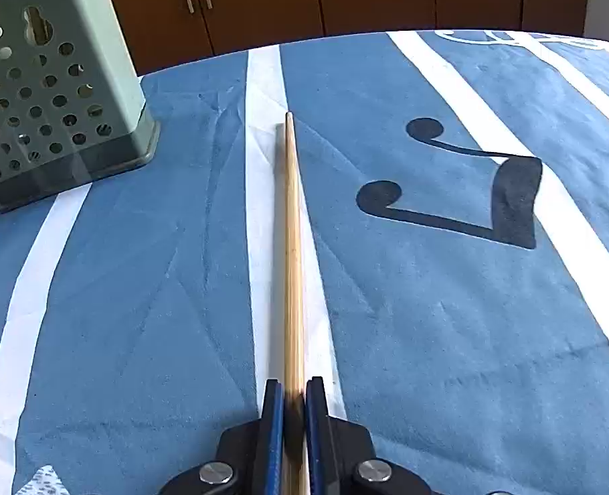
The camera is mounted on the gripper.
**Please report the distance between the lens and the spot at pixel [397, 216]. Give it in cm.**
roughly 18 cm

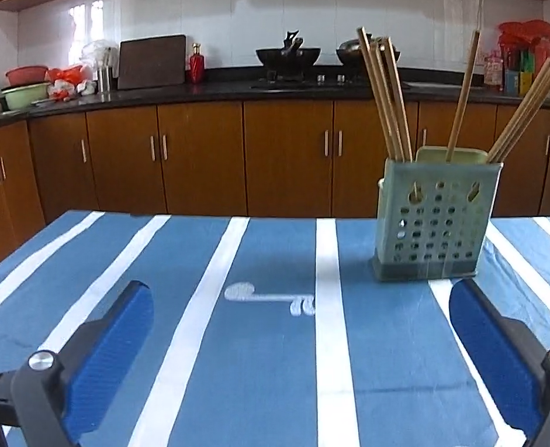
**Please report the distance between the lens and the spot at pixel [481, 427]. Give it in cm.**
roughly 20 cm

